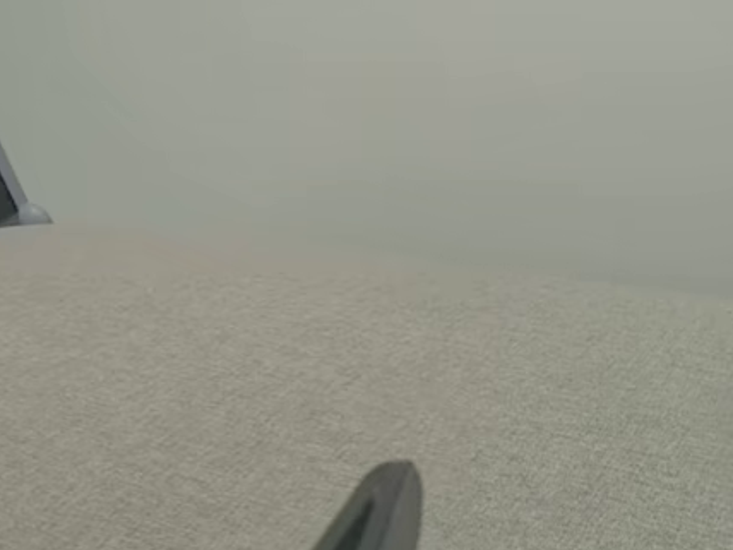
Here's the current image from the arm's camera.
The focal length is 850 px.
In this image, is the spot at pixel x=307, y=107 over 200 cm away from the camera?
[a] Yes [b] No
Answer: b
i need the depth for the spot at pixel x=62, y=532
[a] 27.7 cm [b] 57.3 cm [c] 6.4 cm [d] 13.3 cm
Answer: a
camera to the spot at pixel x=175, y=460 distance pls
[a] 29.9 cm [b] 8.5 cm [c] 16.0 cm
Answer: a
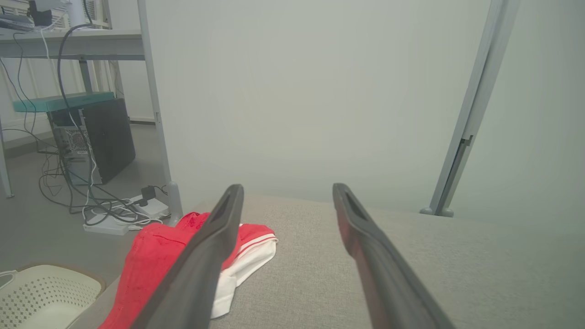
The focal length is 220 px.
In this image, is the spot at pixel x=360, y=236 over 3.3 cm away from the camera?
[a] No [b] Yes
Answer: b
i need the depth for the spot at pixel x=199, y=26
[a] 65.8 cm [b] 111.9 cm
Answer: a
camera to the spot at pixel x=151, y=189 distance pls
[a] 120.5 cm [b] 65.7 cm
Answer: a
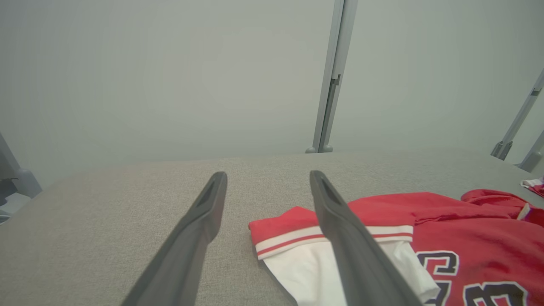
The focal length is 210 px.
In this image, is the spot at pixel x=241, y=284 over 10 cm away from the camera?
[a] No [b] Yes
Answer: b
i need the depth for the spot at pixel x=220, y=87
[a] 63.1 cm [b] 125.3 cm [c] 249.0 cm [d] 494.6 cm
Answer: a
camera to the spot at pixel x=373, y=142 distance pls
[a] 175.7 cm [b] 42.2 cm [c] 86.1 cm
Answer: c
